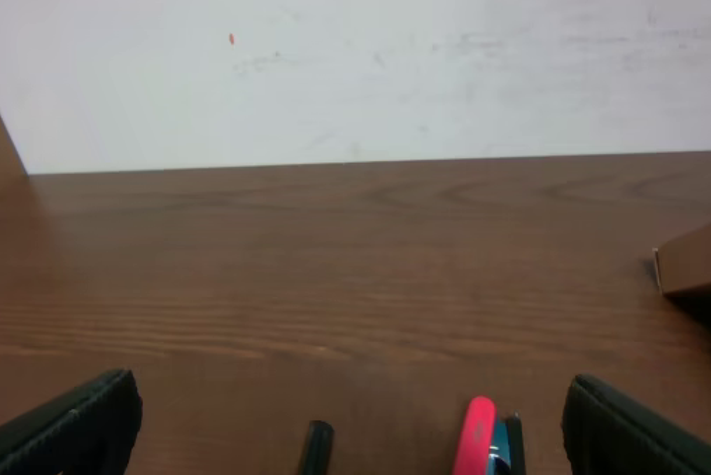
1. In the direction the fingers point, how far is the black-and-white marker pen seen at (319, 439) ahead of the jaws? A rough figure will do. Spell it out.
Four inches.
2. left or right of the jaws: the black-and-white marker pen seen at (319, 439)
Left.
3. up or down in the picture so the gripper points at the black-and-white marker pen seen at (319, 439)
Down.
